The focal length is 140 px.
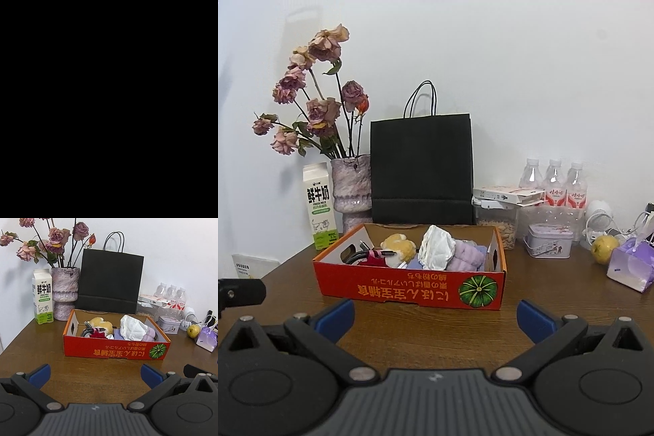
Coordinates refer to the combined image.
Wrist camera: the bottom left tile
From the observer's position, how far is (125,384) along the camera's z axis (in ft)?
1.095

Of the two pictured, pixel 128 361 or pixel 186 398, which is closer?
pixel 186 398

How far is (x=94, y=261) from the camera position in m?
0.529

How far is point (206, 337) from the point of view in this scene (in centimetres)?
54.4

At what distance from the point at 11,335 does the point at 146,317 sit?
81.9 cm

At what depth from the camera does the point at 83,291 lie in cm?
57.7

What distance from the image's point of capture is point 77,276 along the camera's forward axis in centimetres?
57.2

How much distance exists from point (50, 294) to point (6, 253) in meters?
0.416

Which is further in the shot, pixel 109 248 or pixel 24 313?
pixel 24 313

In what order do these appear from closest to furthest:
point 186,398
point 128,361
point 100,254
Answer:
point 186,398
point 128,361
point 100,254

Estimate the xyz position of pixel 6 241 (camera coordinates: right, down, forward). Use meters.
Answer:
(-0.401, -0.353, 0.378)

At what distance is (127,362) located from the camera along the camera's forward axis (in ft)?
1.360

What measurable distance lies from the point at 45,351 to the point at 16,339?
0.143 metres

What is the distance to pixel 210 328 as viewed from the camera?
550 millimetres

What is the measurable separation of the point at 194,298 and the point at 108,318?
1.800 feet

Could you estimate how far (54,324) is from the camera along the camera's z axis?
0.579 m

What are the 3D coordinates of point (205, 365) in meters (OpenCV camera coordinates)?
(0.378, 0.145, 0.439)
